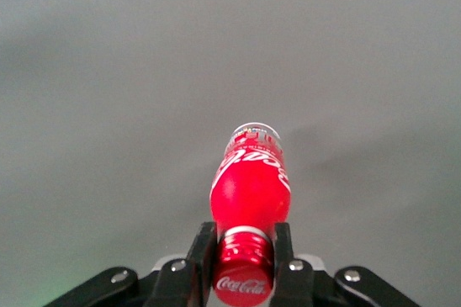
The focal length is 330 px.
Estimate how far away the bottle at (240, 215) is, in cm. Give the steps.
Physical size ≈ 4.1 cm
Endpoints: (212, 215), (287, 215)
Apparent size = 287 - 212 = 75 px
Depth = focal length * physical size / apparent size = 330 * 4.1 / 75 = 18.0 cm
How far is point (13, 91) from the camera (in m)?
0.40
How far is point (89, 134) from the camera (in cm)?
42.4
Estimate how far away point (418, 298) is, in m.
0.52
